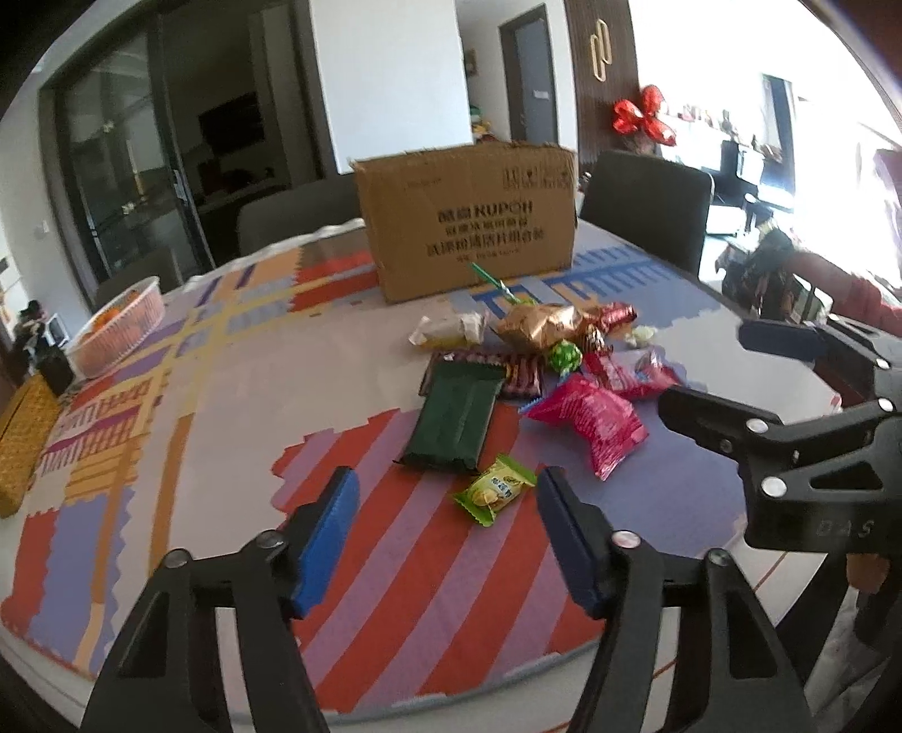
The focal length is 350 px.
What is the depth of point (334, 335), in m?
0.337
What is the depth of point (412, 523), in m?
0.182
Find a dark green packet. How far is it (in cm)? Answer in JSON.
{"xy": [452, 423], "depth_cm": 21.7}
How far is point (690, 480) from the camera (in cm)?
16.9
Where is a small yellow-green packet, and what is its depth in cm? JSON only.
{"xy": [502, 482], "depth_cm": 18.0}
